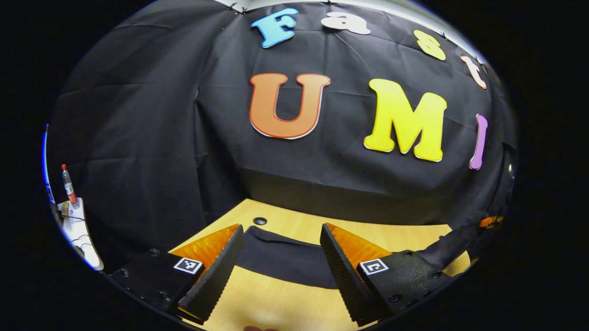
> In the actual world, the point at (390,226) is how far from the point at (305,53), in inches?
about 35.4 in
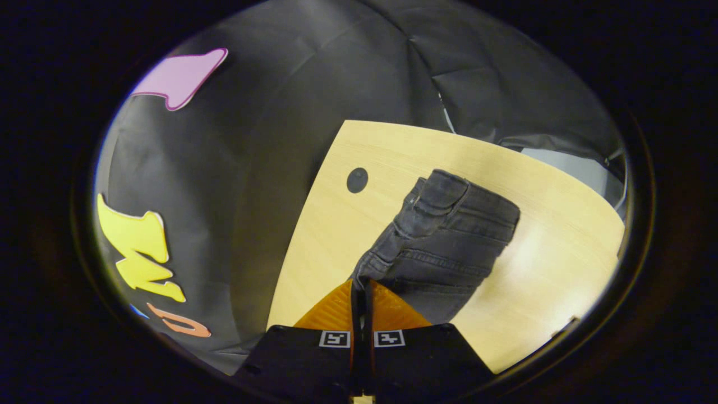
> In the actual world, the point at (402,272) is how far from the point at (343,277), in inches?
about 8.1 in
